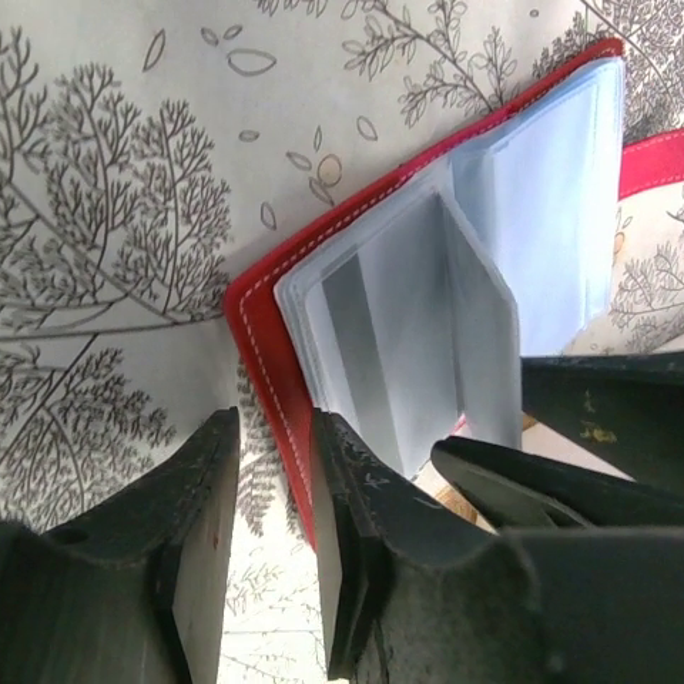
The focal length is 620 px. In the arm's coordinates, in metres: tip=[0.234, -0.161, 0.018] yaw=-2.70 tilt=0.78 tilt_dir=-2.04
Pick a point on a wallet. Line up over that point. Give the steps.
Wallet: pixel (441, 281)
Spot straight below the gripper: (273, 422)
Gap right in the picture ≈ 0.055 m
Gap up in the picture ≈ 0.027 m
Picture right, in the arm's axes = (cos(yaw), sin(yaw)) = (cos(-2.70), sin(-2.70)) = (-0.904, -0.427)
Picture up, in the arm's axes = (-sin(yaw), cos(yaw)) = (0.427, -0.904)
Move = gap right × picture right + gap up × picture up = 0.055 × (-0.904, -0.427) + 0.027 × (0.427, -0.904) = (-0.038, -0.048) m
Target = tip + move = (0.234, -0.161) + (-0.038, -0.048) = (0.196, -0.209) m
Distance to move = √((-0.038)² + (-0.048)²) = 0.061 m
Lined up already (within 0.02 m)? 0.061 ≥ 0.02, so no
